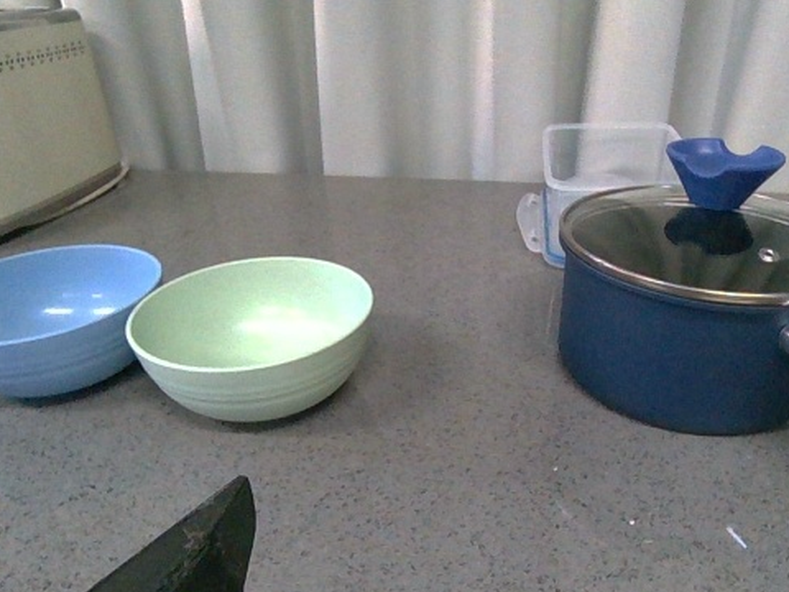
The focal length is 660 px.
The green bowl: how wide in centimeters? Tell me briefly.

Probably around 12.7 cm.

